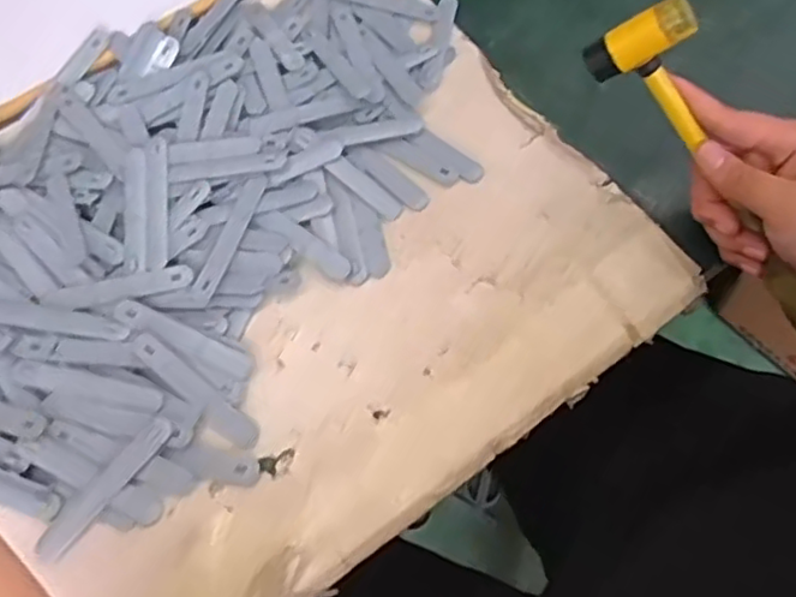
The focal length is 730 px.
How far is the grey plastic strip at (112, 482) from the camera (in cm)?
41.8
